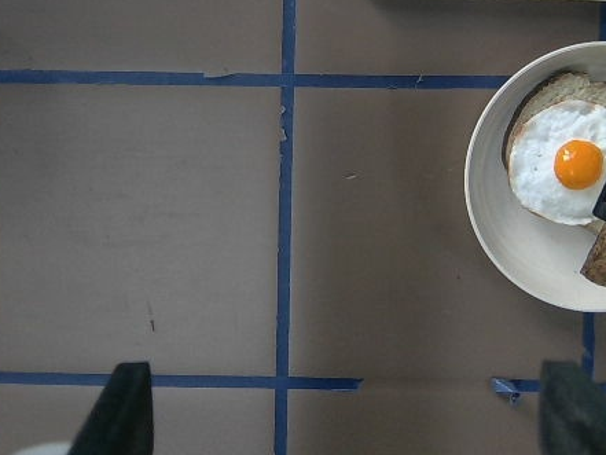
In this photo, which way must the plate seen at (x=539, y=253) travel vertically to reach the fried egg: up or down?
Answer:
Up
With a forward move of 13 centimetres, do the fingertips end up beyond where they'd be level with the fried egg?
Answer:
No
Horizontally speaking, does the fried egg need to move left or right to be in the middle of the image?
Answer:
Left
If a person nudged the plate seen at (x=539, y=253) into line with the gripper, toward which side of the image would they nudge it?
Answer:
Left
